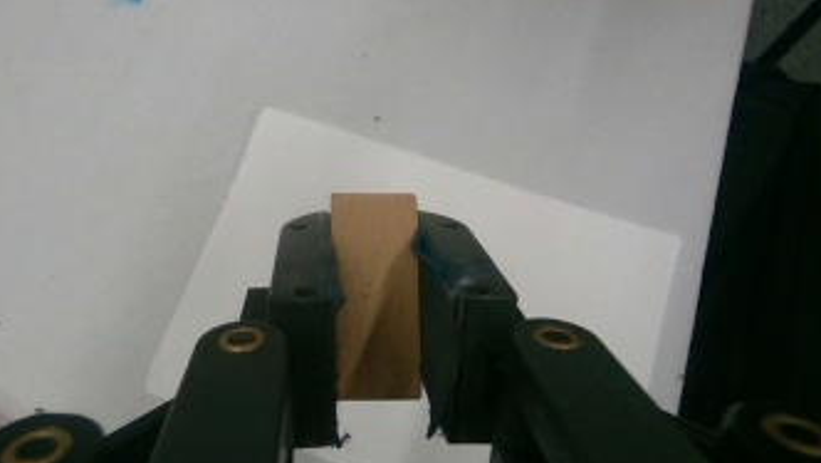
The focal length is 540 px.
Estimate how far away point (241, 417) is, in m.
0.06
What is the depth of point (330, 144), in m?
0.19
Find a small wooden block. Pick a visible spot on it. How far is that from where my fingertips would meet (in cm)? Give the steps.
Where the fingertips would meet: at (365, 271), depth ~ 10.8 cm
Small wooden block: at (377, 295), depth ~ 10.2 cm
Ahead = object depth - fingertip depth = 10.2 - 10.8 = -0.6 cm
Right of the fingertips ~ 0.2 cm
Down from the fingertips ~ 0.5 cm
Total distance = sqrt(ahead**2 + right**2 + down**2) = sqrt((-0.6)**2 + 0.2**2 + 0.5**2) = 0.8 cm
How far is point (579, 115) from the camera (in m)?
0.19
